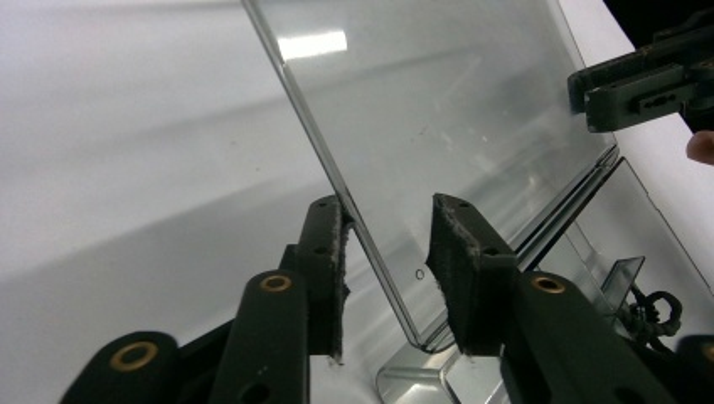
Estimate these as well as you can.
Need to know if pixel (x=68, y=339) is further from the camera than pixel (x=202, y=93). no
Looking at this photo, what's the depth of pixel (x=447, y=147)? 19.6 centimetres
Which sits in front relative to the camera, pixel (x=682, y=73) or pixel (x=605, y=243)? pixel (x=682, y=73)
